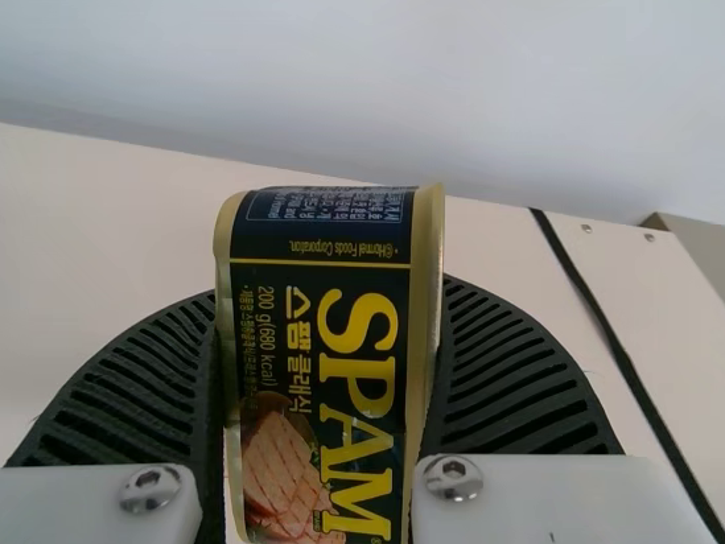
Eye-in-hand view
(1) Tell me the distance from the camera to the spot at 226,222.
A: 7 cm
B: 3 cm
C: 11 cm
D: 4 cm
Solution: C
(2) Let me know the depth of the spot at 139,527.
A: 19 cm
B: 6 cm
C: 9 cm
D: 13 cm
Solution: B
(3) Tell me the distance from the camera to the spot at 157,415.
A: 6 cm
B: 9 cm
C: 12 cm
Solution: B
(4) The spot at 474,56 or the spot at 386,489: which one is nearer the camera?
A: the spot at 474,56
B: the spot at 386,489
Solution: B
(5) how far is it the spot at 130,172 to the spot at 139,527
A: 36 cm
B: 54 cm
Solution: A
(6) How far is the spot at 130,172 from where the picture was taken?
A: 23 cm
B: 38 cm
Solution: B
